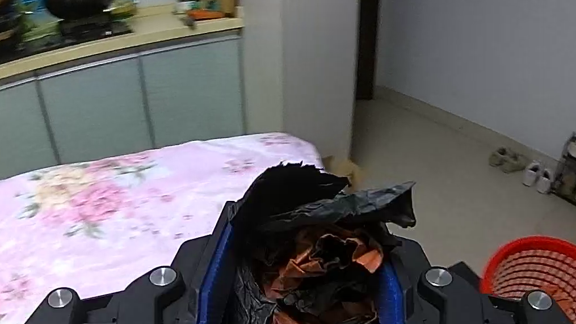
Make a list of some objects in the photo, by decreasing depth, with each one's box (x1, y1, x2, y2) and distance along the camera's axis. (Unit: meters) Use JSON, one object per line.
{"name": "white shoe", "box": [522, 160, 542, 187], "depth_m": 1.520}
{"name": "white shoe", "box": [536, 169, 553, 194], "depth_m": 1.460}

